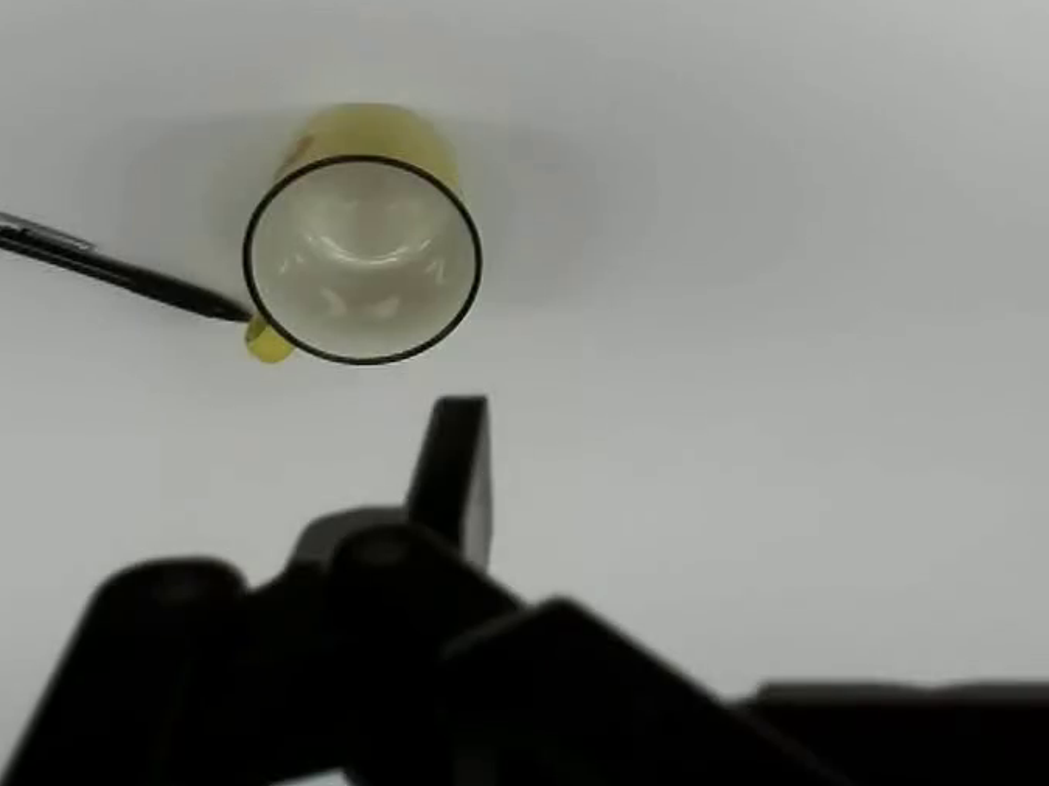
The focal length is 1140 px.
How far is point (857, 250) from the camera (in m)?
0.602
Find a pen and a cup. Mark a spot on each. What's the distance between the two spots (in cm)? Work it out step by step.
Pen: at (5, 232), depth ≈ 53.1 cm
Cup: at (365, 258), depth ≈ 55.4 cm
Gap across the image ≈ 16.4 cm
Depth gap = 55.4 − 53.1 = 2.3 cm
Distance = √(gap across the image² + depth gap²) = √(16.4² + 2.3²) = 16.6 cm
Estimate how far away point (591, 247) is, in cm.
58.1
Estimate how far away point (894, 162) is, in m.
0.581
